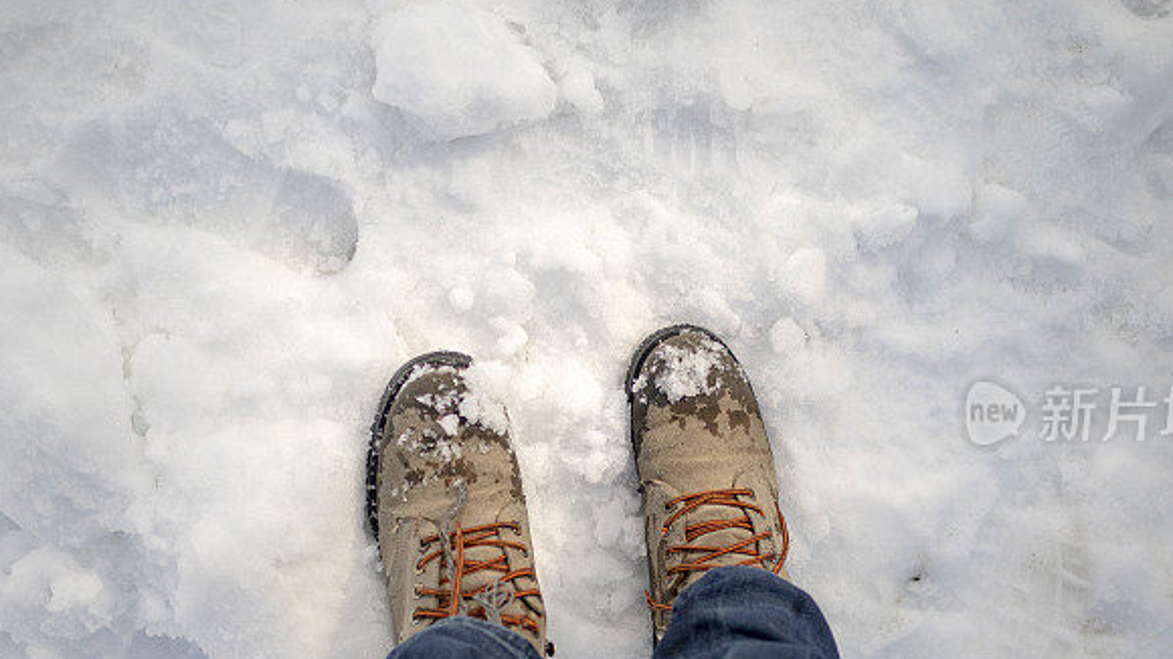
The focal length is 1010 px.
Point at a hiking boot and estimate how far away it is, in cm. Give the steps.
Pixel: (700, 465)
Endpoints: (660, 639), (684, 324)
Size in the image = √((684 - 660)² + (639 - 324)²) = 316 px
Physical size ≈ 23.5 cm
Distance = focal length · physical size / size in the image = 1010 · 23.5 / 316 = 75.1 cm
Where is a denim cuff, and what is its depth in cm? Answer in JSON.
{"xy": [490, 647], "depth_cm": 63.3}
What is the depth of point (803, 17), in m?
0.77
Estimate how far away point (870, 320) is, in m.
0.76
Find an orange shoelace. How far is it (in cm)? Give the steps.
Pixel: (716, 526)
Endpoints: (668, 546), (787, 526)
Size in the image = √((787 - 668)² + (546 - 526)²) = 121 px
Physical size ≈ 8.7 cm
Distance = focal length · physical size / size in the image = 1010 · 8.7 / 121 = 72.6 cm
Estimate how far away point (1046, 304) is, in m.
0.77
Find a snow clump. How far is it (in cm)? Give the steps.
Pixel: (458, 71)
Endpoints: (375, 41), (553, 104)
Size in the image = √((553 - 375)² + (104 - 41)²) = 189 px
Physical size ≈ 13.7 cm
Distance = focal length · physical size / size in the image = 1010 · 13.7 / 189 = 73.2 cm
